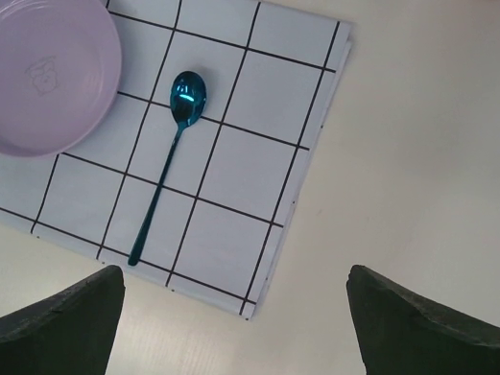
Prompt: How far is it from the fingertips to the plate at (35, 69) (m)? No need to be exact.
Response: Roughly 0.40 m.

Prompt: For this image, determine the depth of the gridded placemat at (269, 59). I need it in m. No need to be exact.
Response: About 0.39 m.

Prompt: State whether the spoon appears left or right of the gripper.
Response: Left, judging by the image.

Prompt: I need the approach-axis distance from the fingertips to the spoon. I need it in m. No need to be exact.
Response: Approx. 0.25 m.

Prompt: Is the arm lined up on the gridded placemat, give or take 0.04 m?
Response: no

